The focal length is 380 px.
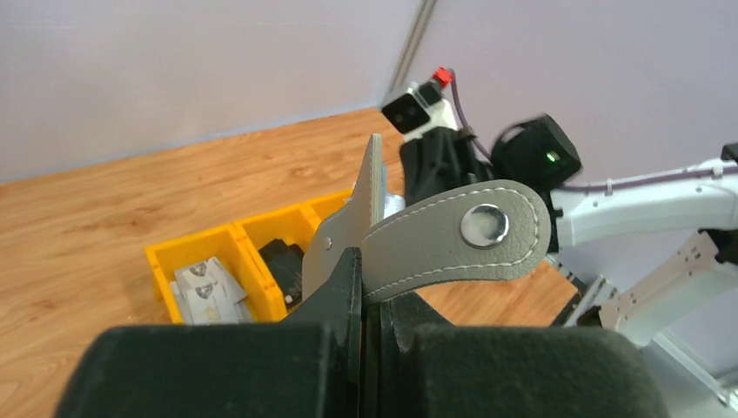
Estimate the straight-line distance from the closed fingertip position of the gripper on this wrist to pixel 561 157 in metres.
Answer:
0.277

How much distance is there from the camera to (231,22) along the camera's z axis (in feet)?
2.122

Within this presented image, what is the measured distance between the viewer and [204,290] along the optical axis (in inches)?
20.93

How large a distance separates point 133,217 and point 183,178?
0.117 m

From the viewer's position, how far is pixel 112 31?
53.7 centimetres

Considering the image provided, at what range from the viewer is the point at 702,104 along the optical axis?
2.147ft

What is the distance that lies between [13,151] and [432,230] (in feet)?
2.395

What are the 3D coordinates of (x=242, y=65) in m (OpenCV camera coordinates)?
(-0.257, -0.284, 0.720)

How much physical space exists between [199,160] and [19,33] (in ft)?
1.000

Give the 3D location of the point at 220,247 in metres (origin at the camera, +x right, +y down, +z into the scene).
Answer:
(-0.233, 0.052, 0.563)

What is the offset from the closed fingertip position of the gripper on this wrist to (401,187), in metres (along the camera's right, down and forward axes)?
(0.061, -0.077, 0.723)

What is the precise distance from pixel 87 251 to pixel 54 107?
22.1cm

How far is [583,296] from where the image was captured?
0.822 m

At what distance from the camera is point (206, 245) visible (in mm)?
544

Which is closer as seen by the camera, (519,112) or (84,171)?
(84,171)

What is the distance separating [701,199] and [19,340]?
0.766 metres

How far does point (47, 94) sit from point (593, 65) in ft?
3.097

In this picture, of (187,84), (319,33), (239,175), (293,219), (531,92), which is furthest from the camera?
(531,92)

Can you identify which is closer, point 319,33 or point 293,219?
point 293,219

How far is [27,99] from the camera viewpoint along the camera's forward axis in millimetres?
525

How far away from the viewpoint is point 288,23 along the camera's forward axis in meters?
0.726

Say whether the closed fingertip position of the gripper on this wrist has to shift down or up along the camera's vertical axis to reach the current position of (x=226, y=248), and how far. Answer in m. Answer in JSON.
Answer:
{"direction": "down", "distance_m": 0.035}

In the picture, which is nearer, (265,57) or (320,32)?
(265,57)

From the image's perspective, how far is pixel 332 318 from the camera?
3.27 inches

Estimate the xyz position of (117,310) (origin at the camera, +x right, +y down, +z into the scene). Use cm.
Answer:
(-34.5, 13.0, 49.8)

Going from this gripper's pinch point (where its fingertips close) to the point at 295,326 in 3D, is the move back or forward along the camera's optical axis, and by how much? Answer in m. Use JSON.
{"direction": "back", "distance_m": 0.113}

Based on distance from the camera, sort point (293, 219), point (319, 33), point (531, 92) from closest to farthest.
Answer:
point (293, 219)
point (319, 33)
point (531, 92)
